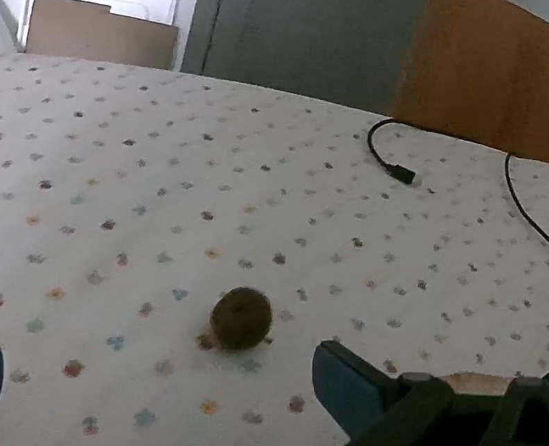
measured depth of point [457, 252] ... 33.2cm
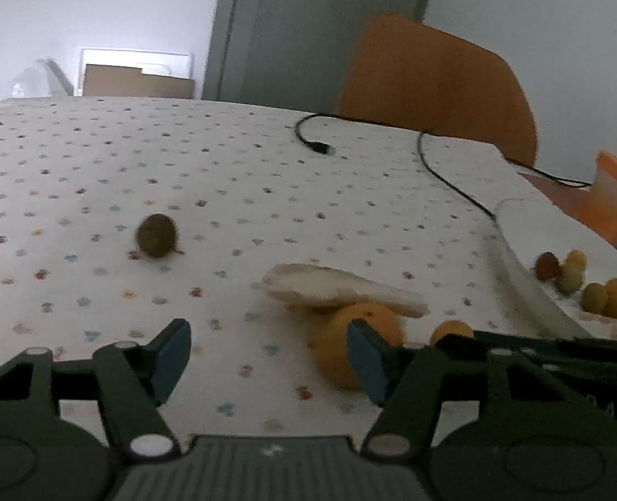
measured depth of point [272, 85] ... 156.3cm
